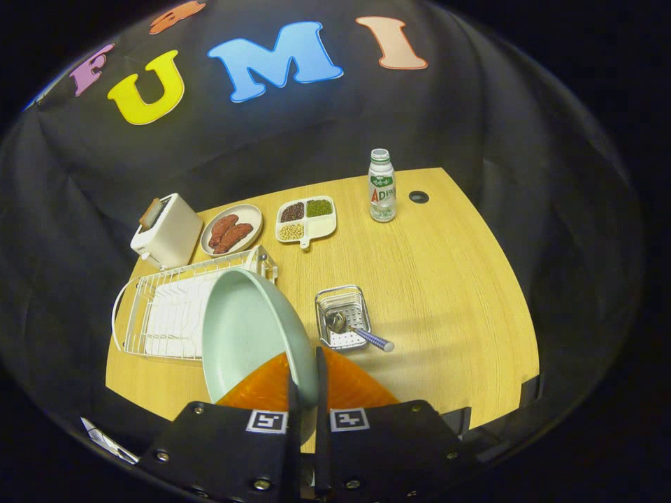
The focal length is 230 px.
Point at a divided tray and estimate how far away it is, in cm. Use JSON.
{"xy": [305, 219], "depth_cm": 57.1}
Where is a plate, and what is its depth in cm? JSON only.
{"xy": [247, 335], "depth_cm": 20.5}
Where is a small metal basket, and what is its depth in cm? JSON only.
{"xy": [342, 315], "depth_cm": 37.1}
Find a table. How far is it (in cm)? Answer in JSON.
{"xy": [450, 293], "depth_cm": 36.6}
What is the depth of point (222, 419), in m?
0.058
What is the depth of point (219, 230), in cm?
62.6
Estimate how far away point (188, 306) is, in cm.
49.3
